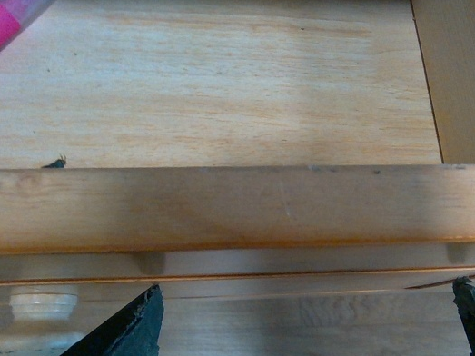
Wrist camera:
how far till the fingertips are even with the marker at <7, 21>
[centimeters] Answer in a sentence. The forward offset of the marker at <7, 21> from the gripper's fingertips along the gripper's axis is 14.9 centimeters.
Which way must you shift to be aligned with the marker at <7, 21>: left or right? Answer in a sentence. In this image, the marker at <7, 21> sits on the gripper's left.
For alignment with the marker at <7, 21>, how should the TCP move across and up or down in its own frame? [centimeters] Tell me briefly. It's 15.7 centimeters to the left and 6.2 centimeters up.
